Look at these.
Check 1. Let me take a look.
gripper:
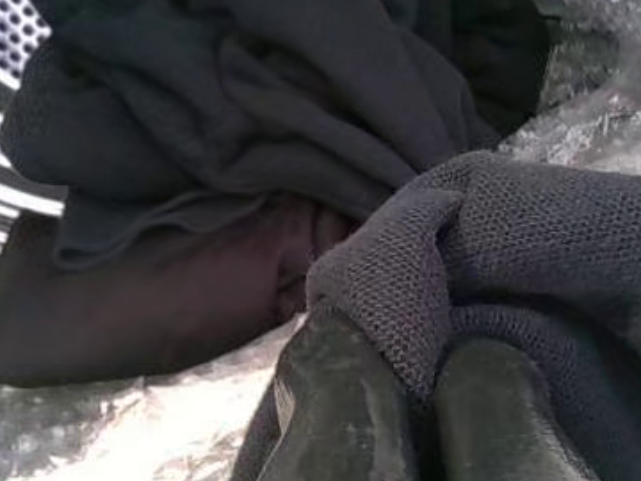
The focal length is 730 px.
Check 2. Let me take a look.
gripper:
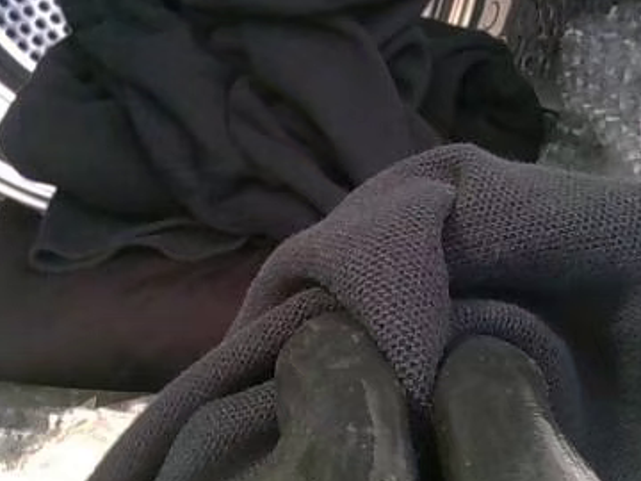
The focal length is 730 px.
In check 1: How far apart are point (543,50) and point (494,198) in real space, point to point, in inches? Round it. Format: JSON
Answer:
{"answer_in": 10}
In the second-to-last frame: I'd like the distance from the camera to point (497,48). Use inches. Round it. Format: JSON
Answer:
{"answer_in": 13}
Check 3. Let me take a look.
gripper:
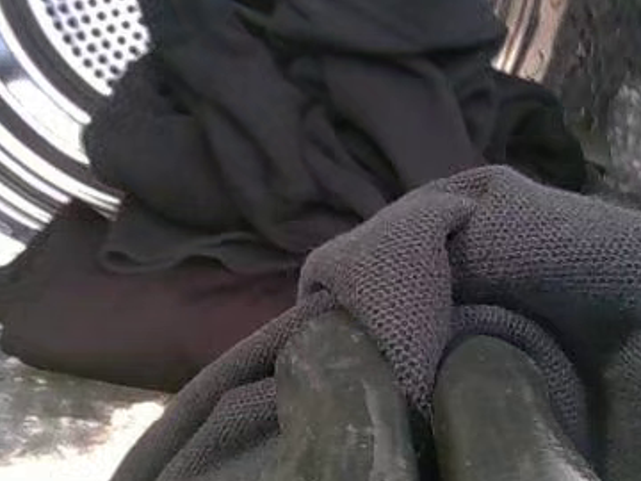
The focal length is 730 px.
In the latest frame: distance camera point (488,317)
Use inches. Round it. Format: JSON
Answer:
{"answer_in": 4}
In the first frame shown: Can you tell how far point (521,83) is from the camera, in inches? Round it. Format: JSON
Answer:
{"answer_in": 13}
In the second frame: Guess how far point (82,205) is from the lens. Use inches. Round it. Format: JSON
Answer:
{"answer_in": 10}
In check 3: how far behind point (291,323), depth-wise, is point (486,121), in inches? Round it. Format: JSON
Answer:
{"answer_in": 7}
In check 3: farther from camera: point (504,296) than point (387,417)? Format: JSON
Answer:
{"answer": true}
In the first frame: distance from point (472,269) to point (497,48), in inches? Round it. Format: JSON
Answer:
{"answer_in": 10}
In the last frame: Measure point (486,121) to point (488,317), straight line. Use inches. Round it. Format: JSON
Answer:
{"answer_in": 8}
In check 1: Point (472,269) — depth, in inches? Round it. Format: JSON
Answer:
{"answer_in": 4}
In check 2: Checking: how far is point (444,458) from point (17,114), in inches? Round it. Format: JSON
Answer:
{"answer_in": 9}
